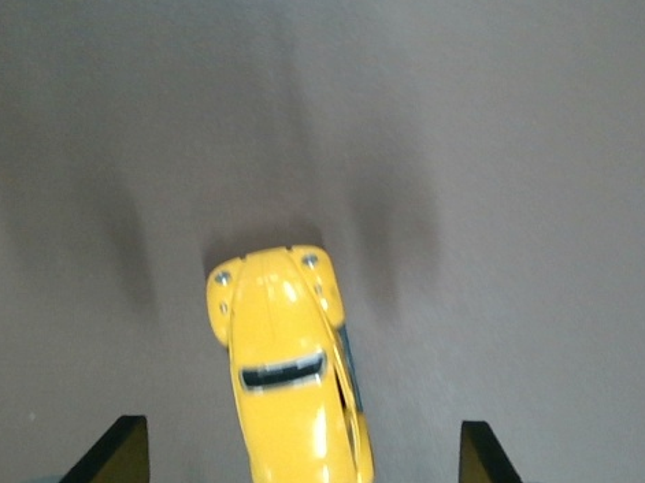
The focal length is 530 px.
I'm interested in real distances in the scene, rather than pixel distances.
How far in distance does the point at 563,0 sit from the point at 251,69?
0.112m

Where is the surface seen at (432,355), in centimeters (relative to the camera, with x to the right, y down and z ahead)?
(4.2, 4.4, 20.3)

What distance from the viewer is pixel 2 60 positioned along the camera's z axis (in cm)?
18.6

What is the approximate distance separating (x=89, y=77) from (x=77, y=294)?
79 mm

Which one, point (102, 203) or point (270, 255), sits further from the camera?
point (102, 203)

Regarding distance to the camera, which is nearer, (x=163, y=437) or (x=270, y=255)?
(x=270, y=255)

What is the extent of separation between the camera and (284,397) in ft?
0.539

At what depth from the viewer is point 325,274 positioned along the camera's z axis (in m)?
0.174

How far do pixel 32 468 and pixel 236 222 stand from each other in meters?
0.128

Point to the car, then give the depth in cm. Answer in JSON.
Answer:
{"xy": [292, 379], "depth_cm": 16.4}

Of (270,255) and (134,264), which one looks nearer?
(270,255)

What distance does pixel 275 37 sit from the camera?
0.186 meters

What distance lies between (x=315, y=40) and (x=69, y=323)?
13.8 centimetres

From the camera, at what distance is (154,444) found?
207 millimetres

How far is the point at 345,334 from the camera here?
7.55 inches

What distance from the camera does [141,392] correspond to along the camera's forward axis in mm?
204

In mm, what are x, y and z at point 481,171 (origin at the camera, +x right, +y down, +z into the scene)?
(58, -25, 193)

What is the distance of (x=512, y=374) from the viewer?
204mm
